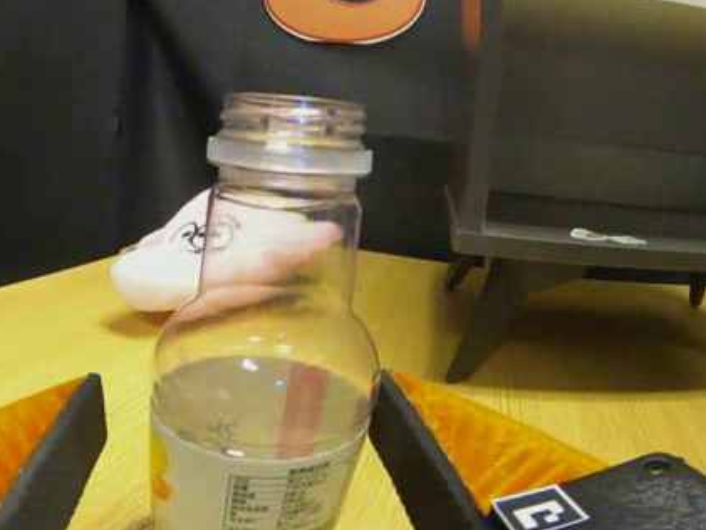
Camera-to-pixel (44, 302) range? About 42.7 cm
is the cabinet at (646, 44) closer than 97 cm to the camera Yes
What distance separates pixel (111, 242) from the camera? About 87.7 cm
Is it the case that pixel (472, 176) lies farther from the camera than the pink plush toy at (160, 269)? No
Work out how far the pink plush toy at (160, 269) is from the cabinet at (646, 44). About 52.4 cm
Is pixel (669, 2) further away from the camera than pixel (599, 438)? No
